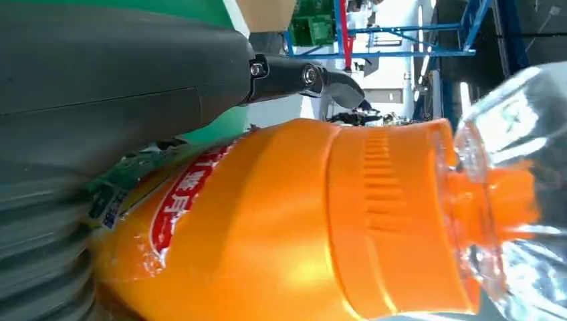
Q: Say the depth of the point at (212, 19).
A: 68.2 cm
